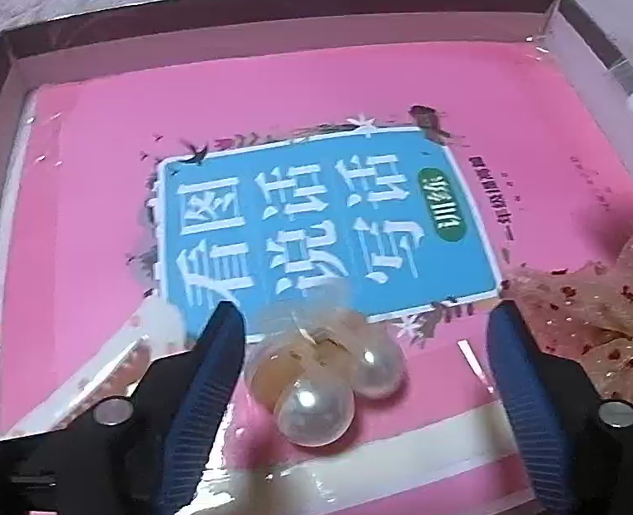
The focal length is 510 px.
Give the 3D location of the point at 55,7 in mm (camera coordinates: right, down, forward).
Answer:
(-158, -140, 247)

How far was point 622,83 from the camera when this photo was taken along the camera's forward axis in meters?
0.211

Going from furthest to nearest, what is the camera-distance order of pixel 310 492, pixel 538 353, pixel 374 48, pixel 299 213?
pixel 374 48, pixel 299 213, pixel 310 492, pixel 538 353

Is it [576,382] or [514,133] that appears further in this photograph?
[514,133]

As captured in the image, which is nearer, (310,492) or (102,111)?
(310,492)

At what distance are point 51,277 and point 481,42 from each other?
24.5 cm

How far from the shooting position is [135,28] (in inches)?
8.52

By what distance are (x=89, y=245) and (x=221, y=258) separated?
0.178 ft

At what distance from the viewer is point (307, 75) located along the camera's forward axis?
0.236 meters

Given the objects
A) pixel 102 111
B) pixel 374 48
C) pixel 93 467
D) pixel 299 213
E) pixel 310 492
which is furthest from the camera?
pixel 374 48

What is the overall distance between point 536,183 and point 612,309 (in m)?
0.080

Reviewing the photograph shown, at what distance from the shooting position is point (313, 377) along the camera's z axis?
14.1 cm

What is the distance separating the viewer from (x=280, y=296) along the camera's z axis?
7.00 inches

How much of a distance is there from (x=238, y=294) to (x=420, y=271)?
66mm

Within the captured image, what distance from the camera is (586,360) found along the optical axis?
0.149 m

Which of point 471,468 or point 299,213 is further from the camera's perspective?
point 299,213

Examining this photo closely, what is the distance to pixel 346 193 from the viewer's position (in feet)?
0.651

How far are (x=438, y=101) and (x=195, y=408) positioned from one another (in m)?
0.193

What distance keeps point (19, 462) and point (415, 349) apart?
130mm

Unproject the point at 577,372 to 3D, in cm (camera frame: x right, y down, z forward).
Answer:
(4.9, 2.3, 8.7)

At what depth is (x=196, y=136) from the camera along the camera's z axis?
0.214 meters

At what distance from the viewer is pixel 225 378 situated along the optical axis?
0.349 feet

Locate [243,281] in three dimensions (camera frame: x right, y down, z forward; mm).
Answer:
(-26, 9, 179)
